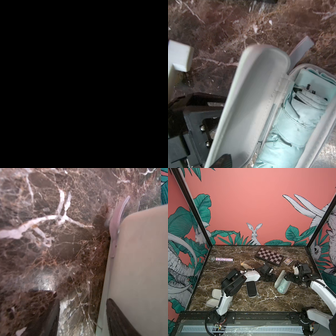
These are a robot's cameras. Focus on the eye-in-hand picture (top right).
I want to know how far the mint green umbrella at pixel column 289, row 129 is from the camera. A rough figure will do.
Around 14 cm
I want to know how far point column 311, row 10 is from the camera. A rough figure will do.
Around 17 cm
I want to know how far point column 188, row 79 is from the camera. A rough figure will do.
Around 35 cm
